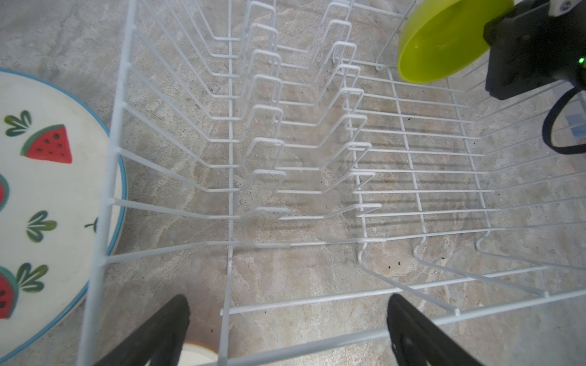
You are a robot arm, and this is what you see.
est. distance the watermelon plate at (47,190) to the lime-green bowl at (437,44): 0.436 m
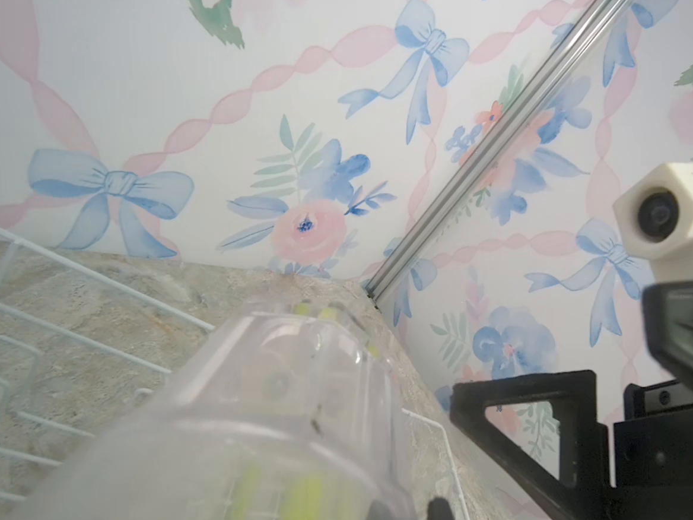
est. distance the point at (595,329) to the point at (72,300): 0.678 m
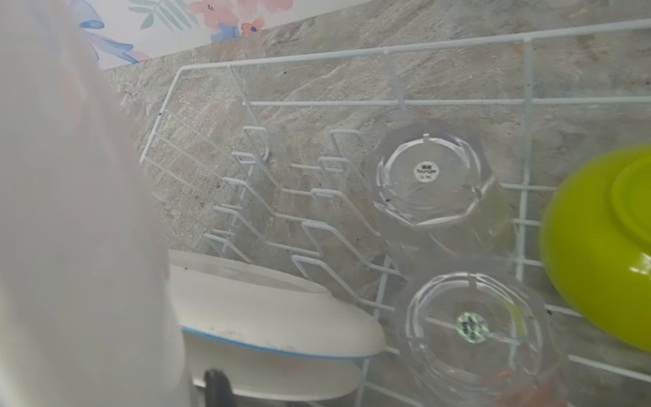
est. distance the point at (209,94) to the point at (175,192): 0.140 m
